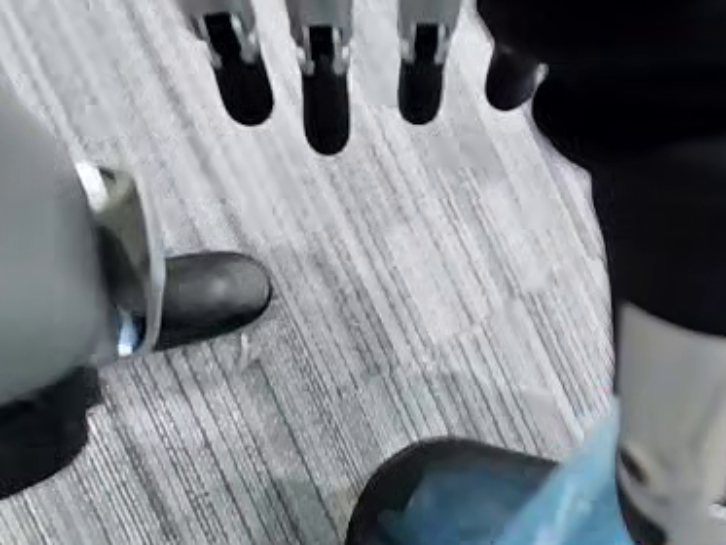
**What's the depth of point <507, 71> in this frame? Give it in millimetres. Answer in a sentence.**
Along the camera's viewing axis, point <507, 71> is 160 mm out.

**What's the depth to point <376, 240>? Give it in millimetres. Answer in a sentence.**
The z-distance from the camera to point <376, 240> is 530 mm.

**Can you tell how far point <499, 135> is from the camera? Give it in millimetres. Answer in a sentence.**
Seen from the camera, point <499, 135> lies at a depth of 573 mm.

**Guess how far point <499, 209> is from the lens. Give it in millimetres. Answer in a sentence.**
The estimated depth of point <499, 209> from the camera is 565 mm.

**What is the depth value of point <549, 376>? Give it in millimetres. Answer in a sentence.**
The distance between the lens and point <549, 376> is 557 mm.

